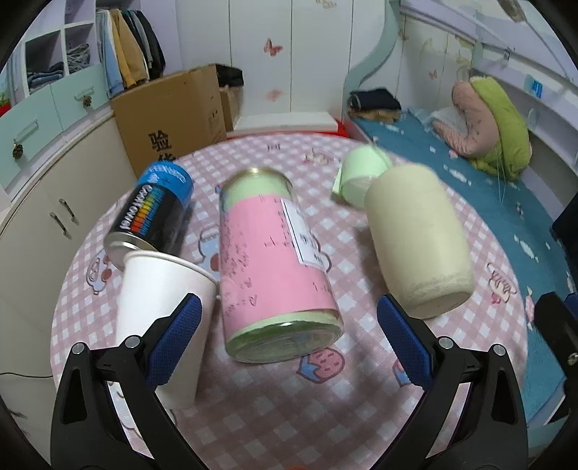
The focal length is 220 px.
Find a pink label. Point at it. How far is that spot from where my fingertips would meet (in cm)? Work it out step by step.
Where the fingertips would meet: pixel (288, 290), depth ≈ 13.1 cm
Pink label: pixel (271, 270), depth ≈ 10.8 cm
Ahead = object depth - fingertip depth = 10.8 - 13.1 = -2.3 cm
Right of the fingertips ≈ -0.8 cm
Down from the fingertips ≈ -1.6 cm
Distance = √(ahead² + right² + down²) = √((-2.3)² + (-0.8)² + (-1.6)²) = 2.9 cm
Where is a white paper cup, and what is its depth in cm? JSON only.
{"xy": [157, 280], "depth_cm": 10.5}
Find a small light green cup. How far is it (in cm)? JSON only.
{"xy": [366, 162], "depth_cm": 20.3}
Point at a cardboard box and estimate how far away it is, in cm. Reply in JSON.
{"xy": [229, 95], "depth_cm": 105.8}
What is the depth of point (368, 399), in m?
0.11
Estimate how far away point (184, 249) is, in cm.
20.4
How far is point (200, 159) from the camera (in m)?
0.33
